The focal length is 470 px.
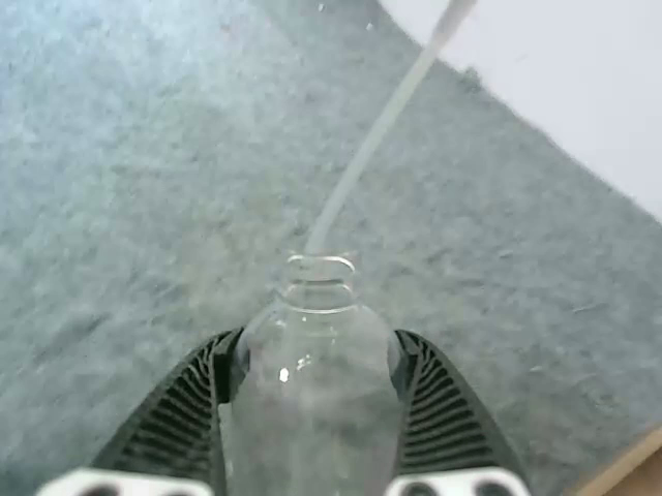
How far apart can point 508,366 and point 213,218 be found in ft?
0.62

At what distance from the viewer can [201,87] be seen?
363 mm

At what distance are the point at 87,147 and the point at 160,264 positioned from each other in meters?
0.10

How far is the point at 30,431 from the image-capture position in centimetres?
19.0

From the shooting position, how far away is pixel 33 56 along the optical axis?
1.141 feet

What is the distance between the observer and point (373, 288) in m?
0.28

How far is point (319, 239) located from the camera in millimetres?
289

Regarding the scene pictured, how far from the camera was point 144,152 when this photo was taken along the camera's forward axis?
0.990 feet

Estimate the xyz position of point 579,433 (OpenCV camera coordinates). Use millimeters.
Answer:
(124, 96, 244)

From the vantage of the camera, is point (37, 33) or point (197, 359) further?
point (37, 33)

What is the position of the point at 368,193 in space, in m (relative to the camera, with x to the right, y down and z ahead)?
(0.020, -0.039, 0.329)

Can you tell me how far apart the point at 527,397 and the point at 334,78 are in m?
0.30

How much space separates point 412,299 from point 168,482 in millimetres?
215

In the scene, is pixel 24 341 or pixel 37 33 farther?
pixel 37 33

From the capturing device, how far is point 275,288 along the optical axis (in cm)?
25.5

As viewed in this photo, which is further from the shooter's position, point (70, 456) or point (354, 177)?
point (354, 177)

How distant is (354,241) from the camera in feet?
0.97

